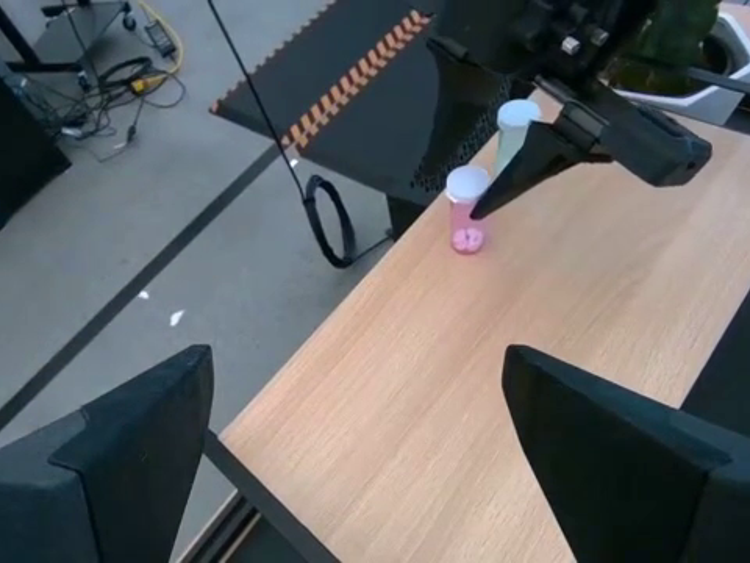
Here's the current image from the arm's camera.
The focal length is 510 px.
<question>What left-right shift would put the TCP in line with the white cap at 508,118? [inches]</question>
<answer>Right: 4.5 in</answer>
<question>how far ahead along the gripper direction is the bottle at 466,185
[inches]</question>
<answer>8.5 in</answer>
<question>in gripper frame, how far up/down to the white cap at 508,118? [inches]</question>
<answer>Up: 1.8 in</answer>
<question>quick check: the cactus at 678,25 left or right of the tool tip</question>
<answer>Right</answer>
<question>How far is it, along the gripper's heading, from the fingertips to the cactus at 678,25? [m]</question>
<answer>0.331 m</answer>
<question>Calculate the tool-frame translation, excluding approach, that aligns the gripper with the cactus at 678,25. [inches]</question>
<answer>Right: 10.5 in / up: 4.4 in</answer>
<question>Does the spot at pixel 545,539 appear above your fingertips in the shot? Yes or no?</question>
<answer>No</answer>
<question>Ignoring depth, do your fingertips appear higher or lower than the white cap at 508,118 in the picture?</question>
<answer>Lower</answer>
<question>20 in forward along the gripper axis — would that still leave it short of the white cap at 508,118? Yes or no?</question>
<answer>No</answer>
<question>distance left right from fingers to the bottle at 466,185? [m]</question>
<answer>Right: 0.081 m</answer>
